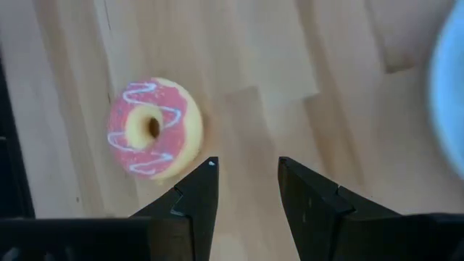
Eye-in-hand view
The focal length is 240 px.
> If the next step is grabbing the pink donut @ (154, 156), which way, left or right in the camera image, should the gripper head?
left
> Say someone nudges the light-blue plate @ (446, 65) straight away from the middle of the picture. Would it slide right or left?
right
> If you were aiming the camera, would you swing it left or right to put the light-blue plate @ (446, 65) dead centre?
right
